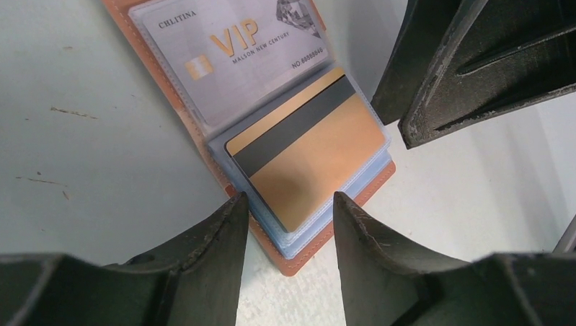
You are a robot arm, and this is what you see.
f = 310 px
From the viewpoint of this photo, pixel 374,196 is 7.9in away.
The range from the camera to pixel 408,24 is 7.0in.
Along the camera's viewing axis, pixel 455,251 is 9.4in out.
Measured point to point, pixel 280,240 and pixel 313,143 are 2.1in apart.
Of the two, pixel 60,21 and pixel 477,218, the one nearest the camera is pixel 60,21.
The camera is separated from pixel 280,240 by 6.0in.
